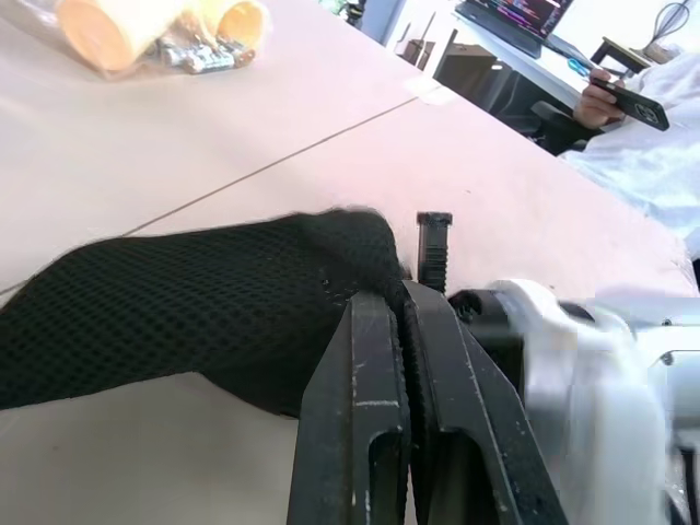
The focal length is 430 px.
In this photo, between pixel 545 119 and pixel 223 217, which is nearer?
pixel 223 217

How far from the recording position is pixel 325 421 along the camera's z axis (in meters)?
0.060

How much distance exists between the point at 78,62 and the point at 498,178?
0.371 meters

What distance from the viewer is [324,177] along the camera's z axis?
0.319 m

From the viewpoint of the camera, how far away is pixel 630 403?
0.295 ft

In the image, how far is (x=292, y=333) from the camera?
0.095 metres

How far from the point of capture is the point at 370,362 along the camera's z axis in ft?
0.217

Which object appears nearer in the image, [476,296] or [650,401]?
[650,401]

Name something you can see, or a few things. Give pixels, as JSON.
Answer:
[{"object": "person", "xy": [652, 164]}, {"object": "black mesh", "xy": [187, 317]}]

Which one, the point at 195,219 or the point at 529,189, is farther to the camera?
the point at 529,189

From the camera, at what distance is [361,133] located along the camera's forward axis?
388 millimetres

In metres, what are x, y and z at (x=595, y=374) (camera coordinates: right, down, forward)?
(0.056, 0.025, 0.097)

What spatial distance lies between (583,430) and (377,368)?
0.059 meters

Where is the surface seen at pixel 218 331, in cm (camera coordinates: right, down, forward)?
(-2.9, 1.5, 9.4)

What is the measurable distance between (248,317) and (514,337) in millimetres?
75

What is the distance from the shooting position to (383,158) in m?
0.373

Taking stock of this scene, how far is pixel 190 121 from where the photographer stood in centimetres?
30.1

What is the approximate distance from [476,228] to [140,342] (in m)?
0.302
